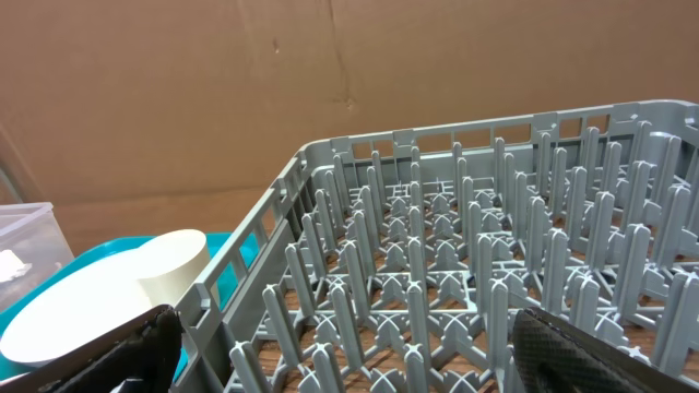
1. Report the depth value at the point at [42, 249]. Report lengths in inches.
20
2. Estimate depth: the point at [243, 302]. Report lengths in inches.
12
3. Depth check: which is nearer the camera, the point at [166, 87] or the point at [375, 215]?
point at [375, 215]
